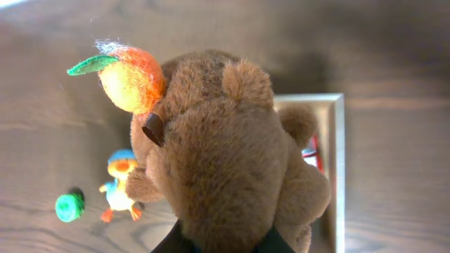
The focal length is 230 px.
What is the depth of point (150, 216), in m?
0.428
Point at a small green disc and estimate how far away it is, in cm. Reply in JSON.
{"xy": [69, 206], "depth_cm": 46.1}
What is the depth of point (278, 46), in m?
0.381
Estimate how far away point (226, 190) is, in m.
0.067
